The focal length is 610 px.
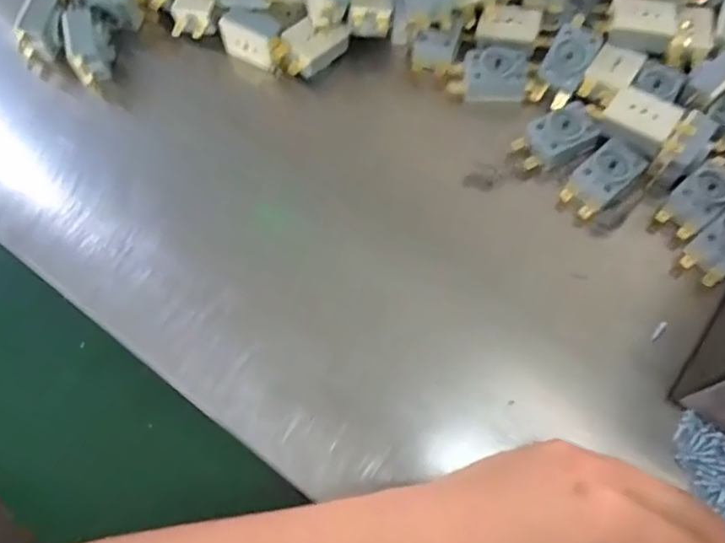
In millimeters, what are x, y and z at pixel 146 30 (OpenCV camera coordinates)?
(-146, -163, 414)

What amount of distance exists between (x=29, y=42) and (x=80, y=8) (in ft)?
0.13

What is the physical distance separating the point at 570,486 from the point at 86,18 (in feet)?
1.26

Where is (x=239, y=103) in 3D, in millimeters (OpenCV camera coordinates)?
(-80, -110, 398)

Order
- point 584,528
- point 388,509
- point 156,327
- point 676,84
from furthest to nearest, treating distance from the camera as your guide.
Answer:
point 676,84 > point 156,327 > point 388,509 > point 584,528

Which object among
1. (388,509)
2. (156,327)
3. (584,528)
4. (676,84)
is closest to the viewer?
(584,528)

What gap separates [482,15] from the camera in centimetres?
38.9

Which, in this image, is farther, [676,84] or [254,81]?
[254,81]

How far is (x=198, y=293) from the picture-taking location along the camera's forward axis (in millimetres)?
342

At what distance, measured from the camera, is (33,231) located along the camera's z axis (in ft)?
1.18

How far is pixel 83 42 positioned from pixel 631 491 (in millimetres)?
387

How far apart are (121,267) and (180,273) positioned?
35 millimetres

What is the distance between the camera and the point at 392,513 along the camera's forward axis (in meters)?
0.26

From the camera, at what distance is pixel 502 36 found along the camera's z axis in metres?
0.39

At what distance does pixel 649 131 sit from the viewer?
0.34 meters

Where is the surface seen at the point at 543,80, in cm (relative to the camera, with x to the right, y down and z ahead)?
(11.3, -11.9, 37.5)

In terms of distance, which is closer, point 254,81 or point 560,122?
point 560,122

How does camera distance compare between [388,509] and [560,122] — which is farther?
[560,122]

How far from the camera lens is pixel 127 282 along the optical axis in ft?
1.13

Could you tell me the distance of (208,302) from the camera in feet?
1.11

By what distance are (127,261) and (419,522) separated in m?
0.22

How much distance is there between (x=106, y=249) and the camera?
357 mm

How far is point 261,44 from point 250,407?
0.741 feet
